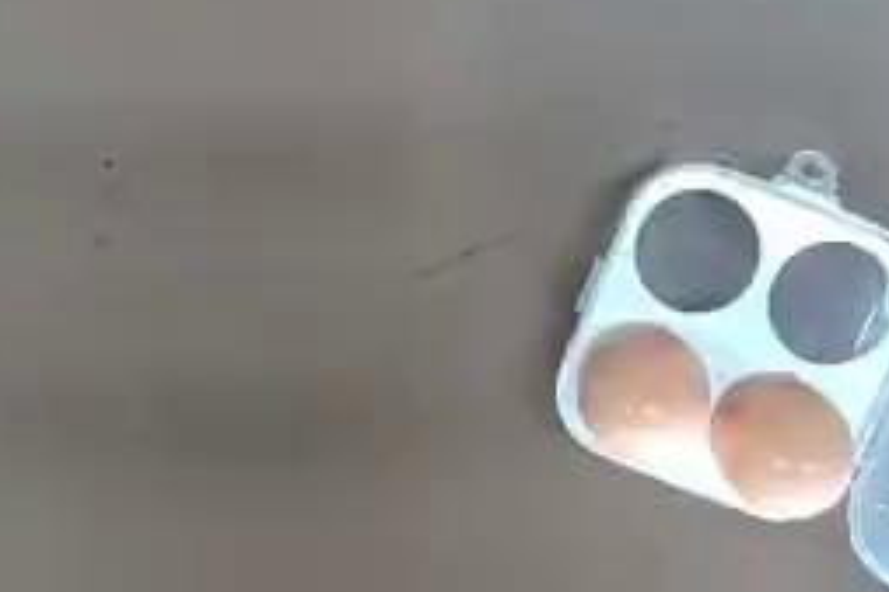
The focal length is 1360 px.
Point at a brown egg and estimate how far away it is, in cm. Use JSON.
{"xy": [782, 436], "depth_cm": 41.5}
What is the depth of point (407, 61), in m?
0.47
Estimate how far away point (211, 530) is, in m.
0.51
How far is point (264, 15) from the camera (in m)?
0.47
